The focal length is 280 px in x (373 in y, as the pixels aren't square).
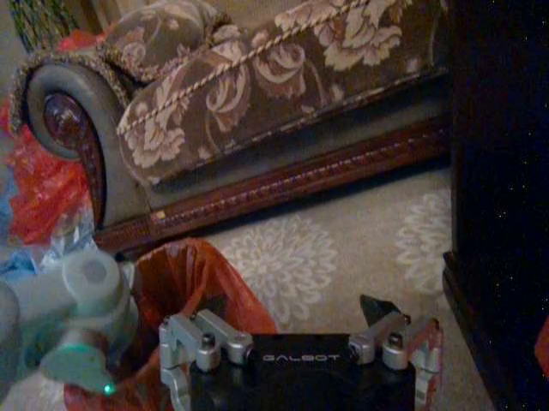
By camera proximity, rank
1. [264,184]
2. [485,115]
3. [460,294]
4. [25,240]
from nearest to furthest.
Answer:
[485,115]
[460,294]
[264,184]
[25,240]

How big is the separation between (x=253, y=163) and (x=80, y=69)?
58.2cm

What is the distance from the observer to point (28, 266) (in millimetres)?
1045

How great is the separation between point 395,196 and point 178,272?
66.8 cm

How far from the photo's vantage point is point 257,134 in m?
0.77

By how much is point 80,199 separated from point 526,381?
1341 mm

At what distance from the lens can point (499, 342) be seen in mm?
412

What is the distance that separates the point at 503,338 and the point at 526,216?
0.19 meters

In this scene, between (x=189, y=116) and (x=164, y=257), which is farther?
(x=189, y=116)

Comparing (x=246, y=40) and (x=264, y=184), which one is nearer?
(x=246, y=40)

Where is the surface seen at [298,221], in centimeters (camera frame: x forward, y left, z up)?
(97.7, -7.1, -2.8)

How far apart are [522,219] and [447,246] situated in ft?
0.60

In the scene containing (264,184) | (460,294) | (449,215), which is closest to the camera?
(460,294)

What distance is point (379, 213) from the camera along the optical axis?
84.6cm

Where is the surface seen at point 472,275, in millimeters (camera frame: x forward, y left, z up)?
(507, -356, -89)

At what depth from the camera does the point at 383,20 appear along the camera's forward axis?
0.65 meters

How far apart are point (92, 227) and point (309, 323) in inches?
37.90

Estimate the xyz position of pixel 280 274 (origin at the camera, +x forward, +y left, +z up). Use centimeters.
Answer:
(80.9, -1.0, -13.8)

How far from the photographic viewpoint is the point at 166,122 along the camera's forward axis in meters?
0.80

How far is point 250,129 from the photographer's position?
76.8 cm

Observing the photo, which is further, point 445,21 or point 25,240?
point 25,240

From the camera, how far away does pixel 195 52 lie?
93.8cm

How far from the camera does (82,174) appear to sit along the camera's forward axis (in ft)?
3.58
